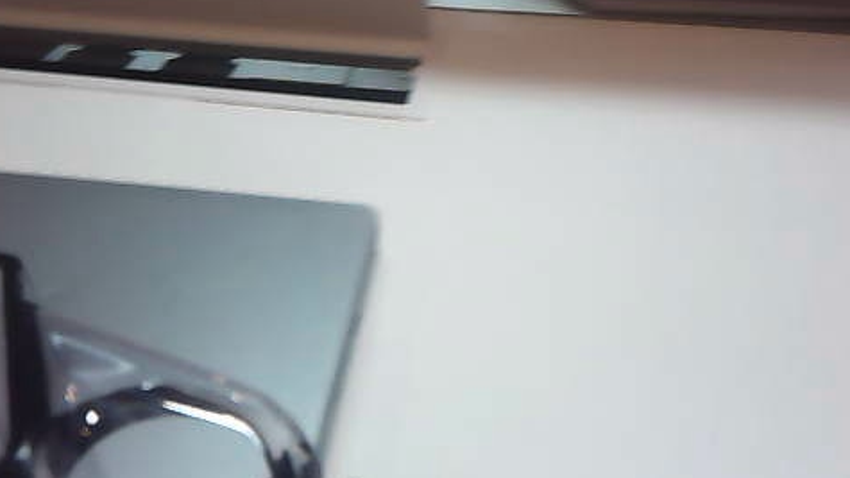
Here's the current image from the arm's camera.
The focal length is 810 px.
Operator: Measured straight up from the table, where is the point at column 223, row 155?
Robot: 0.000 m
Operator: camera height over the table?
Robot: 0.246 m
